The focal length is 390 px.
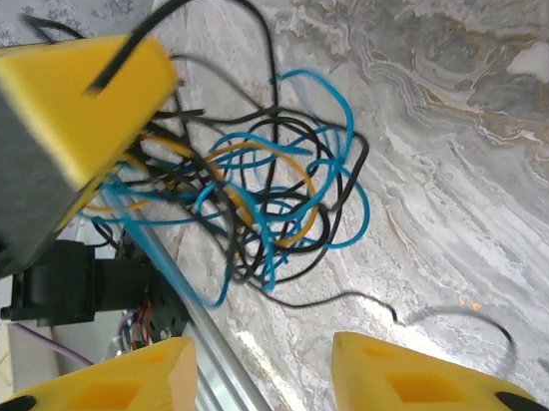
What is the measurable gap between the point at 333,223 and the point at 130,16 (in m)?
0.530

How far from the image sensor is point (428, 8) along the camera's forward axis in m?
0.241

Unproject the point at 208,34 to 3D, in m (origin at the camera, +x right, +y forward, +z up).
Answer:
(-0.075, 0.433, 0.192)

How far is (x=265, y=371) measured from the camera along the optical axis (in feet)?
1.047

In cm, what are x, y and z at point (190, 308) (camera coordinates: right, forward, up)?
(-9.0, 41.0, -11.0)

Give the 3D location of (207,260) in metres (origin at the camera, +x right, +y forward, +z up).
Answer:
(-0.069, 0.395, -0.056)

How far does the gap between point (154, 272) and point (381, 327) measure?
0.300m

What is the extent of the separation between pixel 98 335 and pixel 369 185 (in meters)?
0.521

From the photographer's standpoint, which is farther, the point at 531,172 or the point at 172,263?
the point at 172,263

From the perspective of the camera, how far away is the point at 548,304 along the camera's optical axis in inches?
7.26

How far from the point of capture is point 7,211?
10.1 centimetres

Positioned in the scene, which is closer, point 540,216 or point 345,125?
point 540,216

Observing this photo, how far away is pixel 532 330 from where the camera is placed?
0.188 meters

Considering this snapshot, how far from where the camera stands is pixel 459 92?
8.78 inches

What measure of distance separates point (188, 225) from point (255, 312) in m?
0.139

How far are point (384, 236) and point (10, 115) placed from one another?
0.698 ft

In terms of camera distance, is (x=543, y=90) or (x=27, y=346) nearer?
(x=543, y=90)

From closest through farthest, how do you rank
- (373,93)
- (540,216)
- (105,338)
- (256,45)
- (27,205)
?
(27,205) → (540,216) → (373,93) → (256,45) → (105,338)

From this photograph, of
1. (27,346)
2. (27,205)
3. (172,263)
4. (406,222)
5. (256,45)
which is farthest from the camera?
(27,346)

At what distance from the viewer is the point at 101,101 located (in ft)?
0.313

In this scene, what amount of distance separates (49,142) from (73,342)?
69.5 centimetres

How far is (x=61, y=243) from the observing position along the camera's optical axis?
40.0 centimetres

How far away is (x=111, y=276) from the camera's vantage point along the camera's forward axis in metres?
0.428
